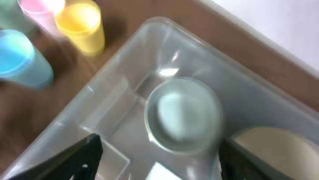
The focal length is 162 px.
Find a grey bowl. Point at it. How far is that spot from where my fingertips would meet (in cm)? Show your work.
Where the fingertips would meet: pixel (157, 148), depth ≈ 9.5 cm
Grey bowl: pixel (184, 116), depth ≈ 30.6 cm
Ahead = object depth - fingertip depth = 30.6 - 9.5 = 21.1 cm
Right of the fingertips ≈ 5.0 cm
Down from the fingertips ≈ 1.6 cm
Total distance = sqrt(ahead^2 + right^2 + down^2) = sqrt(21.1^2 + 5.0^2 + 1.6^2) = 21.7 cm
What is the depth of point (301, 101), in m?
0.353
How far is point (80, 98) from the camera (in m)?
0.184
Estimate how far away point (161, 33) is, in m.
0.233
